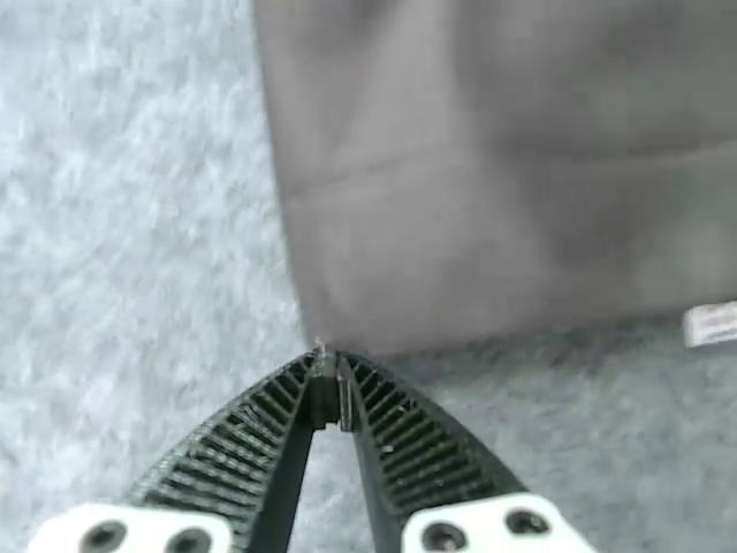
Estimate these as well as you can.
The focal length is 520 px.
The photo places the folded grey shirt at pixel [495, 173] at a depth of 5.2 inches.
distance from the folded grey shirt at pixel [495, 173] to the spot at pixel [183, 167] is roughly 3.3 inches
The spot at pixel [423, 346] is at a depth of 5.3 inches.
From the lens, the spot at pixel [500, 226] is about 5.2 inches away.
